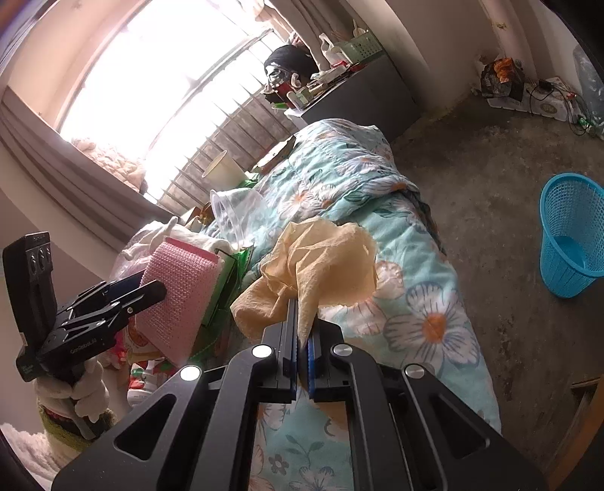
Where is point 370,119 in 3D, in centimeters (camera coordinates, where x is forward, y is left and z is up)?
(94.9, -33.5, 62.3)

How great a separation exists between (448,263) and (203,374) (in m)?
0.17

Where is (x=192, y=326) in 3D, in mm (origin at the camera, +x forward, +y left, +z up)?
(175, 92, -65)

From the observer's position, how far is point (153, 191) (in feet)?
7.10

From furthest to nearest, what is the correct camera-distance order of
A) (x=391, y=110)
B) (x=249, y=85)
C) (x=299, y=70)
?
(x=249, y=85), (x=299, y=70), (x=391, y=110)

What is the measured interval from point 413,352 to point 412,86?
1.36 metres

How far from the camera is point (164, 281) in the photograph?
183 mm

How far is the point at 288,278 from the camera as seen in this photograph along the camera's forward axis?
132 mm

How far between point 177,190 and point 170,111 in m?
0.88

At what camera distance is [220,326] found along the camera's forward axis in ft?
0.70

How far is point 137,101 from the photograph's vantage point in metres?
1.58

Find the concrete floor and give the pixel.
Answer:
(502, 159)

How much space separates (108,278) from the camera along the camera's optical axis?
1.05 m

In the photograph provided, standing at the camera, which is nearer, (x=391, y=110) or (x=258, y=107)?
(x=391, y=110)

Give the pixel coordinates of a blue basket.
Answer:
(570, 234)

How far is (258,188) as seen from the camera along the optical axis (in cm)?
37.4

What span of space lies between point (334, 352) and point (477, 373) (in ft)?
0.31

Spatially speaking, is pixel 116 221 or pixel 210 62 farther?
pixel 210 62

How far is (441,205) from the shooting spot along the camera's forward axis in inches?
27.17
